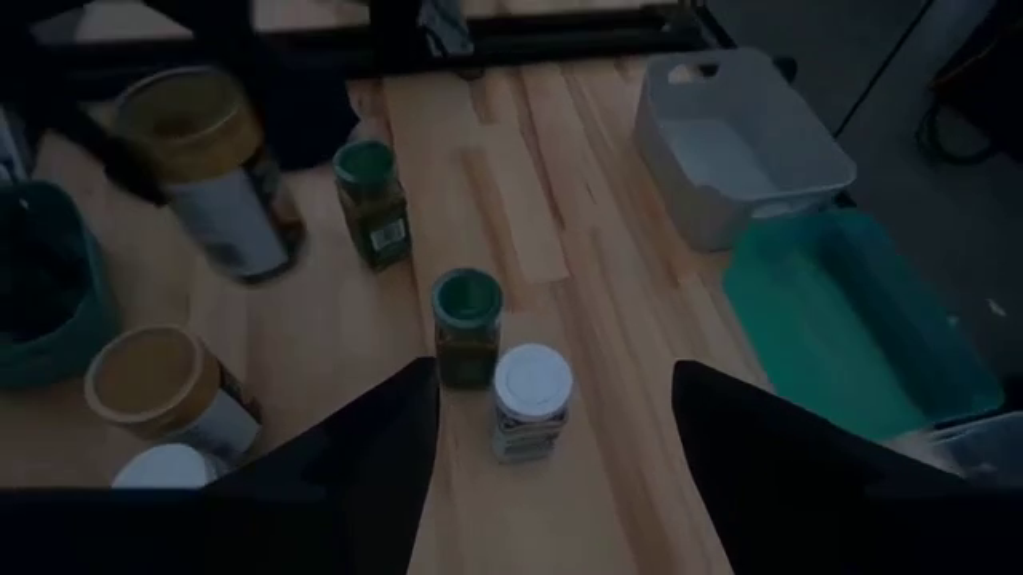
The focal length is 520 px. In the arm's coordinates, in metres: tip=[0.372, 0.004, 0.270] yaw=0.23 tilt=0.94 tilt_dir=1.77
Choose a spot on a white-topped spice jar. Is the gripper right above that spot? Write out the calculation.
White-topped spice jar: at (534, 372)
Spot straight below the gripper: (514, 549)
Offset right in the image ≈ 0.007 m
Offset up in the image ≈ 0.079 m
Image right, in the arm's axes = (cos(yaw), sin(yaw)) = (cos(0.23), sin(0.23)) = (0.974, 0.228)
Image up, in the arm's axes = (-sin(yaw), cos(yaw)) = (-0.228, 0.974)
Move = offset right × image right + offset up × image up = 0.007 × (0.974, 0.228) + 0.079 × (-0.228, 0.974) = (-0.011, 0.079) m
Target = tip + move = (0.372, 0.004) + (-0.011, 0.079) = (0.361, 0.083) m
Distance to move = √((-0.011)² + 0.079²) = 0.080 m
Lined up (within 0.02 m)? 0.080 ≥ 0.02, so no
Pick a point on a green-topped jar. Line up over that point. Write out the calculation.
Green-topped jar: at (467, 297)
Spot straight below the gripper: (514, 549)
Offset right in the image ≈ -0.033 m
Offset up in the image ≈ 0.130 m
Image right, in the arm's axes = (cos(yaw), sin(yaw)) = (cos(0.23), sin(0.23)) = (0.974, 0.228)
Image up, in the arm's axes = (-sin(yaw), cos(yaw)) = (-0.228, 0.974)
Move = offset right × image right + offset up × image up = -0.033 × (0.974, 0.228) + 0.130 × (-0.228, 0.974) = (-0.062, 0.119) m
Target = tip + move = (0.372, 0.004) + (-0.062, 0.119) = (0.310, 0.123) m
Distance to move = √((-0.062)² + 0.119²) = 0.134 m
Lined up before moving (within 0.02 m)? 0.134 ≥ 0.02, so no
